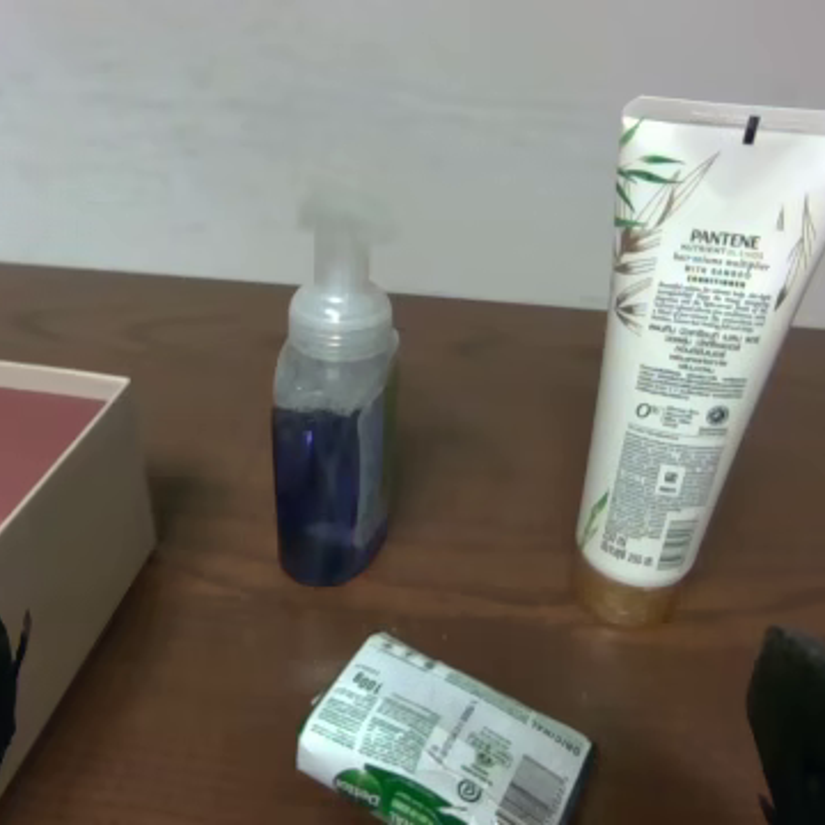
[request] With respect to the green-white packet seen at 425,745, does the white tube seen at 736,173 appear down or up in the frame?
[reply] Up.
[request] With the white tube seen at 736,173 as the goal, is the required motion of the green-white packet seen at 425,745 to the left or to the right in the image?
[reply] Right.
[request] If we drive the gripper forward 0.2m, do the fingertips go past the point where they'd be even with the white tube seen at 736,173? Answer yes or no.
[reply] Yes.
